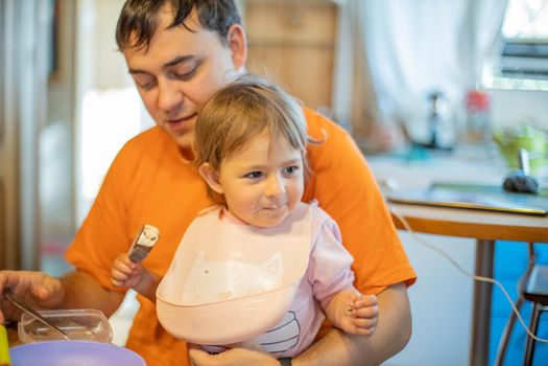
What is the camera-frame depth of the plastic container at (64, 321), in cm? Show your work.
Edges: (17, 326), (110, 325)
True size parallel to the image plane ≈ 16.3 cm
Apparent size = √((110 - 17)² + (326 - 325)²) = 93 px
Focal length ≈ 730 px
Distance from the camera = focal length × true size / apparent size = 730 × 16.3 / 93 = 127.9 cm
